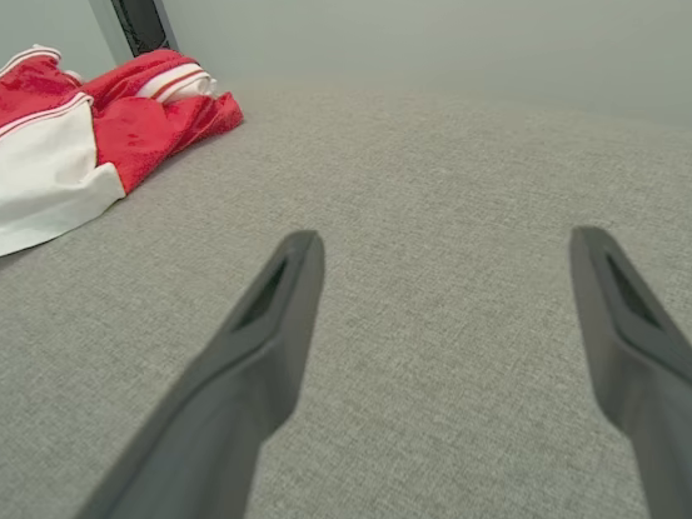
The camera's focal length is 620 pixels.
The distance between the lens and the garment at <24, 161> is 399 millimetres.
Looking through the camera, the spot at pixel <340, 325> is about 267 millimetres away.
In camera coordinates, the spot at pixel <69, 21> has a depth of 862 millimetres.
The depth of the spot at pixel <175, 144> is 440 millimetres.
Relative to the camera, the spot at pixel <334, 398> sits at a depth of 240 millimetres.
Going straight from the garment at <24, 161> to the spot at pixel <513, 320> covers 317 millimetres.
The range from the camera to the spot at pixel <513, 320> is 246 millimetres.
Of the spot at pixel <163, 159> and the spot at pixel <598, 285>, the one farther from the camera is the spot at pixel <163, 159>.
